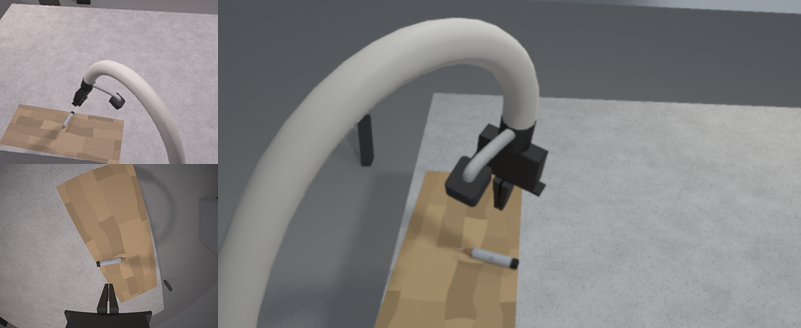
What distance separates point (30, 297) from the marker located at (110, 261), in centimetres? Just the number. 39.4
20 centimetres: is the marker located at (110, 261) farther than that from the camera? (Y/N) Y
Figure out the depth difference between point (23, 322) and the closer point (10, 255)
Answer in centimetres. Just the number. 19.6
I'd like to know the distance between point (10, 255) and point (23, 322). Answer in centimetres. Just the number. 56.6
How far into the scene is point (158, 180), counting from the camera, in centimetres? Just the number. 93.9
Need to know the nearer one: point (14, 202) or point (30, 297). point (14, 202)
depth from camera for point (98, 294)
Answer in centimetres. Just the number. 43.9
